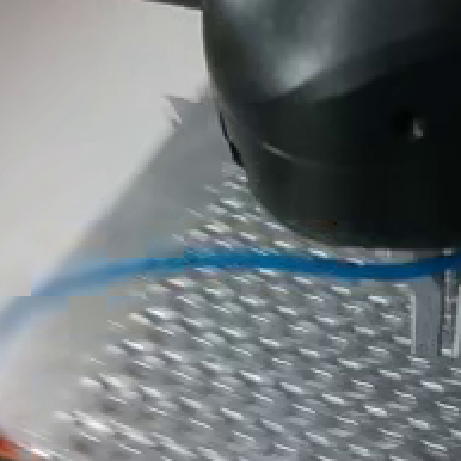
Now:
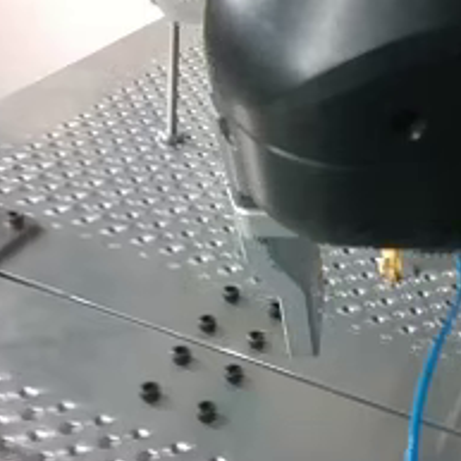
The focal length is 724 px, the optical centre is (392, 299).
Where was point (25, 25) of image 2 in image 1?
out of view
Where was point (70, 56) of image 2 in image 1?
out of view
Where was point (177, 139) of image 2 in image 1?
out of view
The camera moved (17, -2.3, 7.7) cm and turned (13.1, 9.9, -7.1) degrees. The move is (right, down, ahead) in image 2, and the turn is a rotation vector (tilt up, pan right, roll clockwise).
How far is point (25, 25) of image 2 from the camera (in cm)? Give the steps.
In image 1: out of view, so can't triangulate
Estimated depth ~ 171.9 cm
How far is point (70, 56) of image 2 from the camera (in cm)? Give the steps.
In image 1: out of view, so can't triangulate
Estimated depth ~ 173.1 cm
